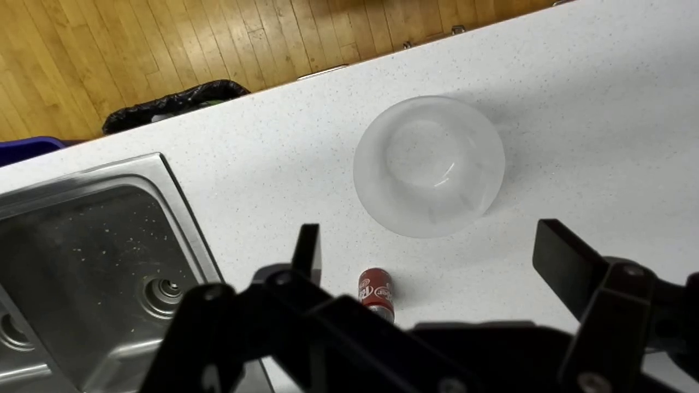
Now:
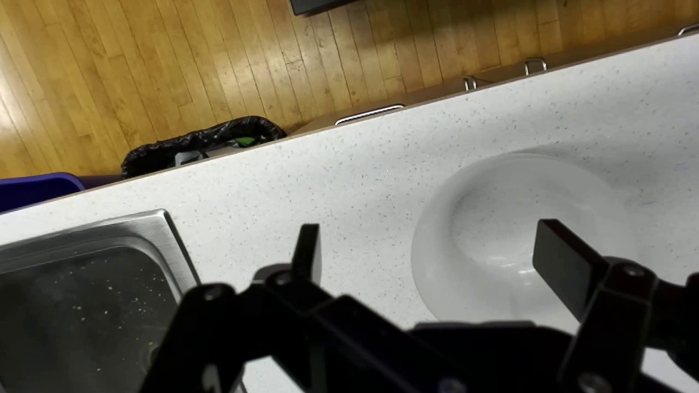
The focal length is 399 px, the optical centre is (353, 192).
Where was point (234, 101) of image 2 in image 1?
[199, 69]
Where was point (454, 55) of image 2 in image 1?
[402, 23]
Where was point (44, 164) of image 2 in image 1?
[12, 134]
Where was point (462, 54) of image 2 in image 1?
[409, 22]
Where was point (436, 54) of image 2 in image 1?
[385, 22]
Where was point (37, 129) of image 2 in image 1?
[2, 100]
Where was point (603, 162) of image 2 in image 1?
[491, 103]
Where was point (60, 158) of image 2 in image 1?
[28, 128]
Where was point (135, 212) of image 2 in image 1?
[135, 155]
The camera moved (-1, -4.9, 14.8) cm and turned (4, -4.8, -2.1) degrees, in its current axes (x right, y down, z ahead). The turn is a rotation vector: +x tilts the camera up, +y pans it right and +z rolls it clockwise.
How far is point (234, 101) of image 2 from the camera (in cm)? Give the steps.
Same point in image 1: (199, 69)
Lens distortion: small
With the camera's turn undone = (199, 69) rotated by (-4, 4.8, 2.1) degrees = (243, 97)
Parallax in x = 243 - 234 = 9 px, too small to triangulate
Estimated depth ≈ 131.9 cm
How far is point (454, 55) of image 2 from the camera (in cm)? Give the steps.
Same point in image 1: (402, 23)
Lens distortion: small
With the camera's turn undone = (402, 23) rotated by (-4, 4.8, 2.1) degrees = (440, 55)
Parallax in x = 440 - 454 = -14 px
Pixels from centre = 440 - 353 = 87 px
Depth = (focal length × move right - pixels from centre × move ahead) / parallax = (399 × (-1) - 87 × 14.8) / (-14) = (-399 - 1287.6) / (-14) = -1686.6 / (-14) = 120.5 cm
